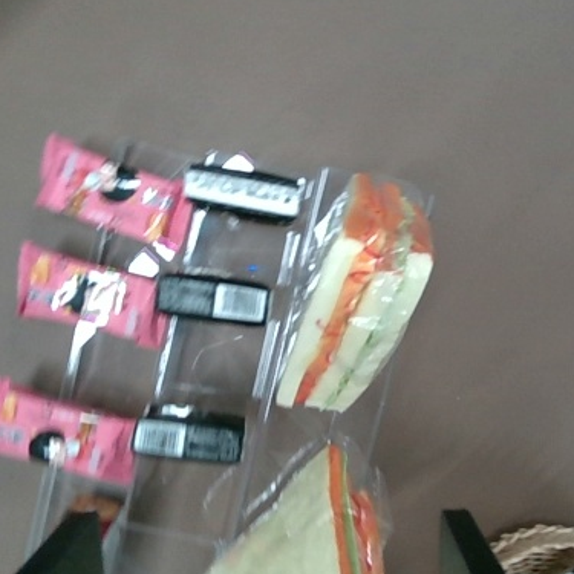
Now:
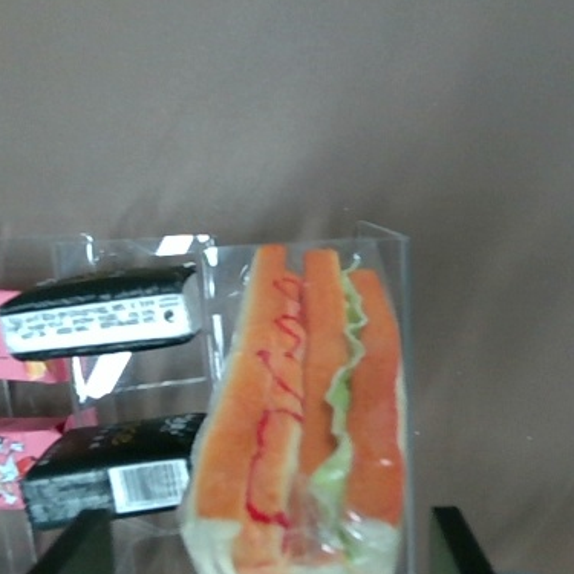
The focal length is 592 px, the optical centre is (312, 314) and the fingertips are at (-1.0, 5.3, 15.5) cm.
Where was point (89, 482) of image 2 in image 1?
[201, 291]
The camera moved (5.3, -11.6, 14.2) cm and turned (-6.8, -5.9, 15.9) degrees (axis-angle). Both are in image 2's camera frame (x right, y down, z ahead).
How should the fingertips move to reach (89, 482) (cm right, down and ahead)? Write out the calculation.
In image 1: (201, 291)
Lens distortion: small
With the camera's turn undone = (201, 291) rotated by (6.8, 5.9, -15.9) degrees = (250, 245)
Disparity in y = 245 - 482 = -237 px
Pixels from centre = 245 - 314 = -69 px
Depth = (focal length * move down - pixels from centre * move ahead) / disparity = (592 * (-11.6) - (-69) * 14.2) / (-237) = (-6867.2 - (-979.8)) / (-237) = -5887.4 / (-237) = 24.8 cm
Right of the camera = (x - centre x) * depth / focal length = (89 - 312) * 24.8 / 592 = -9.3 cm
Down from the camera = (y - centre y) * depth / focal length = (482 - 314) * 24.8 / 592 = 7.0 cm
Offset = (right, down, depth) - fingertips = (-9.3, 7.0, 24.8) - (-1.0, 5.3, 15.5) = (-8.3, 1.7, 9.3) cm
Between the fingers? no
